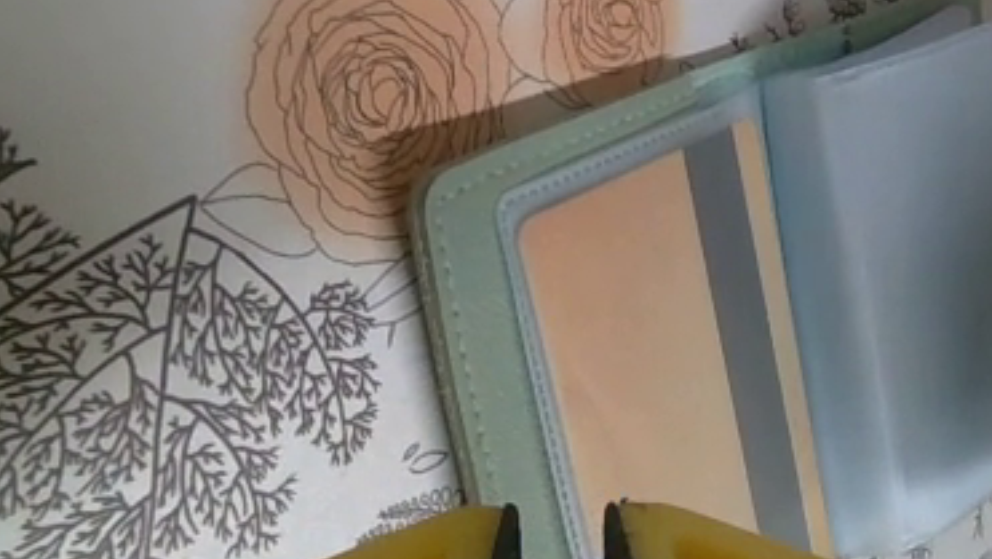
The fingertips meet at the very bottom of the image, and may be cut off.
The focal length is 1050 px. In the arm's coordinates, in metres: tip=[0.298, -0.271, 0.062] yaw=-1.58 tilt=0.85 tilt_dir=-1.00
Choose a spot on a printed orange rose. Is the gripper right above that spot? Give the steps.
Printed orange rose: pixel (383, 65)
Where the gripper would land: (298, 444)
Error right in the image ≈ 0.013 m
Error up in the image ≈ 0.047 m
Image right, in the arm's axes = (cos(yaw), sin(yaw)) = (cos(-1.58), sin(-1.58)) = (-0.009, -1.000)
Image up, in the arm's axes = (-sin(yaw), cos(yaw)) = (1.000, -0.009)
Move = error right · image right + error up · image up = 0.013 · (-0.009, -1.000) + 0.047 · (1.000, -0.009) = (0.047, -0.013) m
New position = tip + move = (0.298, -0.271) + (0.047, -0.013) = (0.345, -0.284) m
Distance to move = √(0.047² + (-0.013)²) = 0.049 m
Lined up (within 0.02 m)? 0.049 ≥ 0.02, so no
